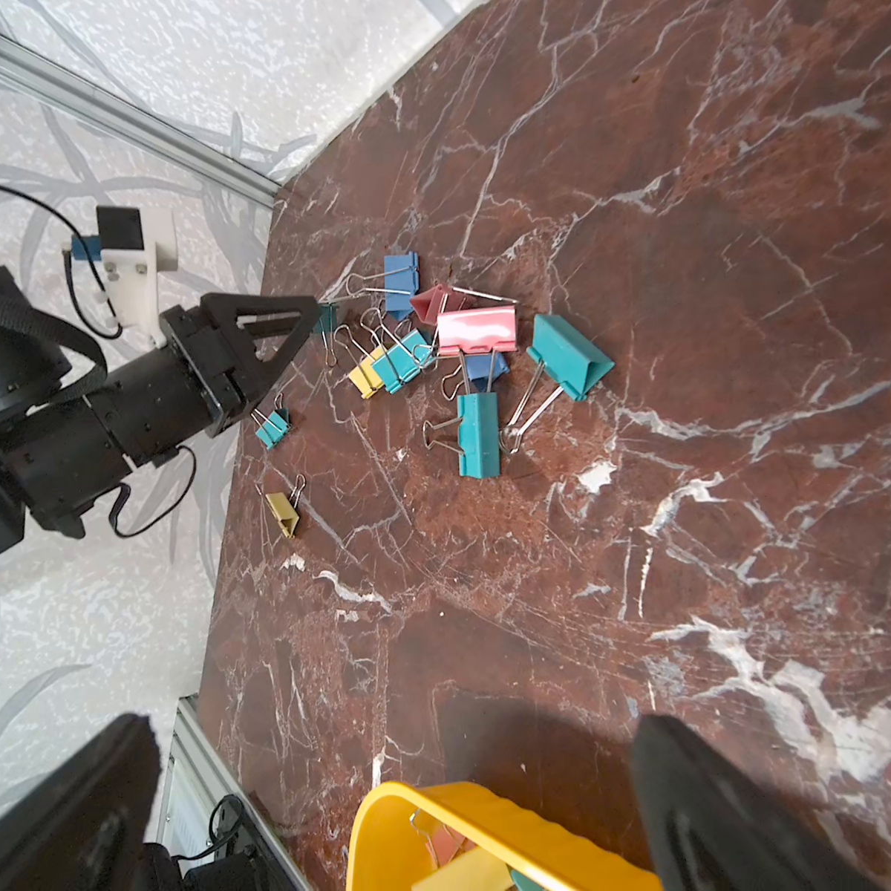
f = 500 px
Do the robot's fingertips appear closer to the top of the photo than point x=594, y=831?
Yes.
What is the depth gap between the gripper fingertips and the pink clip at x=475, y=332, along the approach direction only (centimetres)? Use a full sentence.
Ignoring sideways offset, the pink clip at x=475, y=332 is ahead of the fingertips along the gripper's pointing direction by 26.2cm.
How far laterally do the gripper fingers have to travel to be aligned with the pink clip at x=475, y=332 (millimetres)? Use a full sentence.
The lateral offset of the pink clip at x=475, y=332 from the gripper fingertips is 52mm right.
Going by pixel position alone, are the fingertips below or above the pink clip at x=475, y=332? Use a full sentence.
In the photo, the fingertips are below the pink clip at x=475, y=332.
